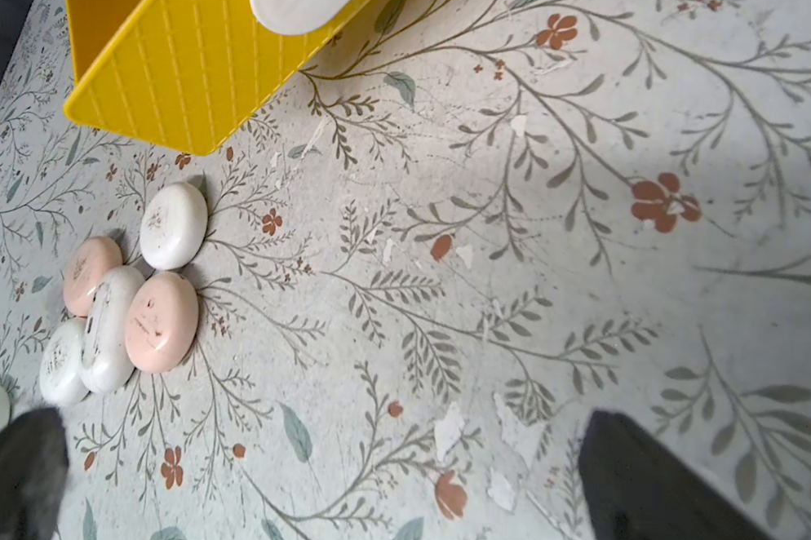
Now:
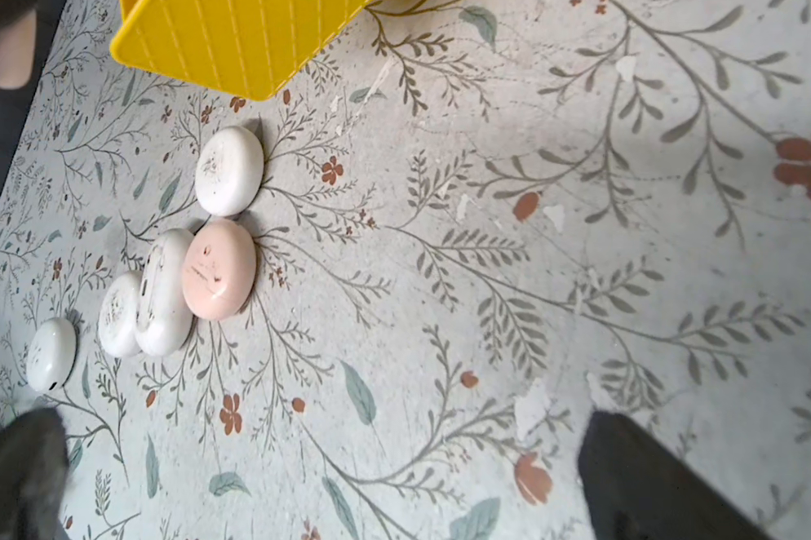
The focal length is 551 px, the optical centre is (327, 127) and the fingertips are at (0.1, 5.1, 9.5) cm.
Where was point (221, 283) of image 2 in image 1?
[162, 337]
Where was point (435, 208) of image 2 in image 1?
[364, 252]
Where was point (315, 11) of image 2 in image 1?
[252, 75]
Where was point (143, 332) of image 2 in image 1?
[88, 369]
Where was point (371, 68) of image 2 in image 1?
[307, 126]
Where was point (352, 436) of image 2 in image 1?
[289, 476]
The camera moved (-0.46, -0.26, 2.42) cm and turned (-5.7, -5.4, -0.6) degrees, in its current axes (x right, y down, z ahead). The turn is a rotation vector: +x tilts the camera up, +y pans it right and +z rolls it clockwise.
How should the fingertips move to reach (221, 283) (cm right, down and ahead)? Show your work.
Same point in image 1: (162, 337)
Lens distortion: small, but non-square pixels can throw off triangulation
Estimated depth ≈ 28.2 cm
Right of the camera ≈ -5.4 cm
Down from the camera ≈ 7.4 cm
From the fingertips = (right, down, depth) - fingertips = (-5.4, 7.4, 28.2) - (0.1, 5.1, 9.5) = (-5.5, 2.3, 18.7) cm
Is that point where the fingertips would close? no
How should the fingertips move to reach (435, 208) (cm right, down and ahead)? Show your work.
Same point in image 1: (364, 252)
Lens distortion: small
Corrected for the turn = (364, 252) rotated by (5.7, 5.4, 0.6) degrees = (415, 197)
Shift in x = 415 - 435 = -20 px
Pixels from centre = 415 - 327 = 88 px
Depth = (focal length · move right - pixels from centre · move ahead) / shift = (551 · (-0.46) - 88 · 2.42) / (-20) = (-253.46 - 212.96) / (-20) = -466.42 / (-20) = 23.3 cm
Right of the camera ≈ 4.6 cm
Down from the camera ≈ 3.2 cm
From the fingertips = (right, down, depth) - fingertips = (4.6, 3.2, 23.3) - (0.1, 5.1, 9.5) = (4.5, -1.9, 13.8) cm
Is that point where the fingertips would close? no
